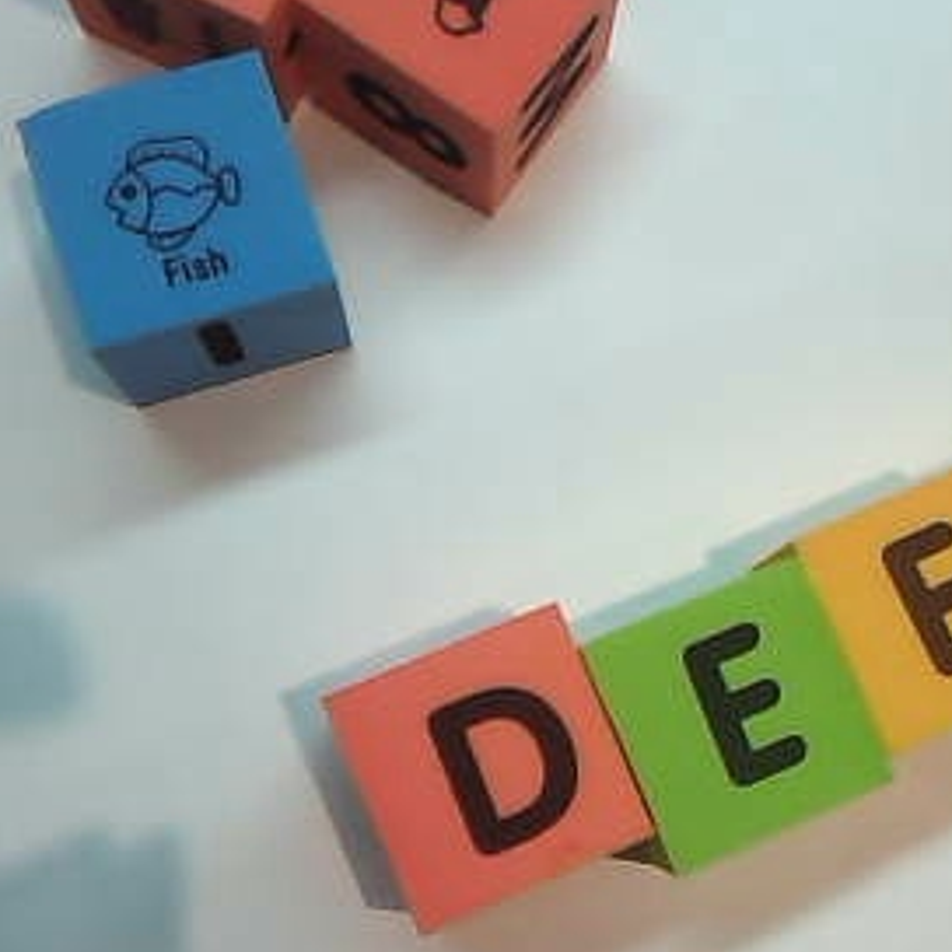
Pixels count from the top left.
### From this vantage point, how far off is the red-orange block at pixel (453, 8) in centimetres?
32.9cm.

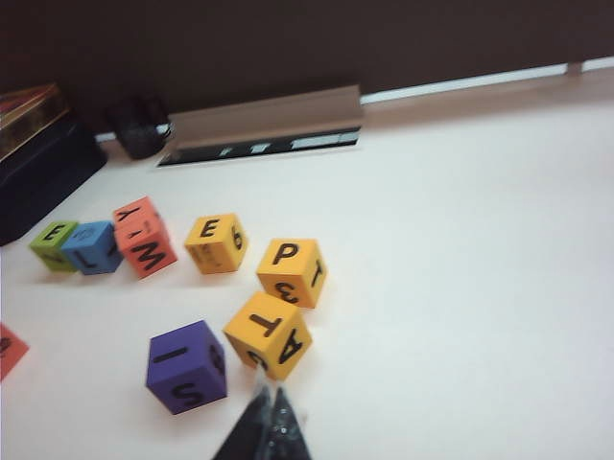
### From this vantage point, how far off is the green block at pixel (50, 240) in centimetres?
58.1cm.

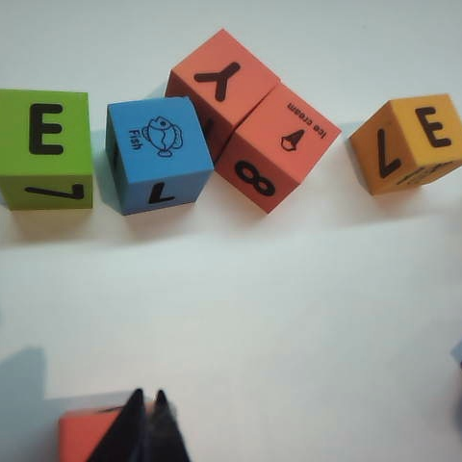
### From this vantage point, how far off is the yellow-orange block at pixel (415, 140) in centimetres?
28.6cm.

